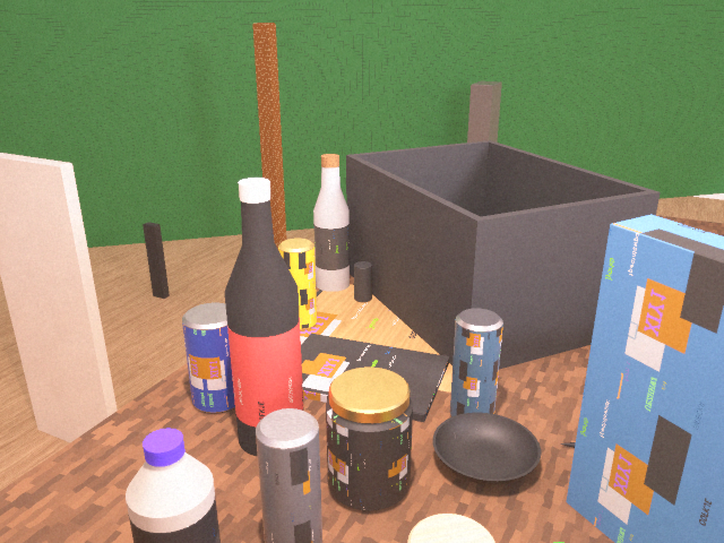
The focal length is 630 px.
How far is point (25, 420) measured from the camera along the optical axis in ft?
7.26

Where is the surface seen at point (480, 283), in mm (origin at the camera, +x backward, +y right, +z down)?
(-793, 148, 15)

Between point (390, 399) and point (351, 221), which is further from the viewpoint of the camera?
point (351, 221)

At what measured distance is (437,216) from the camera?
0.84 metres

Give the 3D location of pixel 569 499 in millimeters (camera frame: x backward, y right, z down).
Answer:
(-626, 206, 226)

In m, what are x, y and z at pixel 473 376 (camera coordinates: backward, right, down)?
(-0.713, 0.126, 0.118)

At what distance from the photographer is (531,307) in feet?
2.77

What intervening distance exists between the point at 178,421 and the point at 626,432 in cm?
49.7

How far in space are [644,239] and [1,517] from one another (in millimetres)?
641

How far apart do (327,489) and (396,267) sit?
414 mm

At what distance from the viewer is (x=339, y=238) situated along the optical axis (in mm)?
1063

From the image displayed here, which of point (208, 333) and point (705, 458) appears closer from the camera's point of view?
point (705, 458)

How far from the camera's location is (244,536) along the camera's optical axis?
0.59 m

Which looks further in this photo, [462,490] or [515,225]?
[515,225]

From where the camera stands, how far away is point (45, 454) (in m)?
2.04

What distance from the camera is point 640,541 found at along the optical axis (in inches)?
21.87

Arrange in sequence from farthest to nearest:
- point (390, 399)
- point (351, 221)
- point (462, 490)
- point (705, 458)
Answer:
point (351, 221)
point (462, 490)
point (390, 399)
point (705, 458)

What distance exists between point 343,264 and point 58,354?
50.07 inches

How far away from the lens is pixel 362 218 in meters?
1.07

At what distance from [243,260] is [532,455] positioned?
0.37m

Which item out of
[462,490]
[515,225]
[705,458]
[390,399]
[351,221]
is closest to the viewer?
[705,458]

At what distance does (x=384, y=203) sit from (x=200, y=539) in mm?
602

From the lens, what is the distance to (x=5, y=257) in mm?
1889
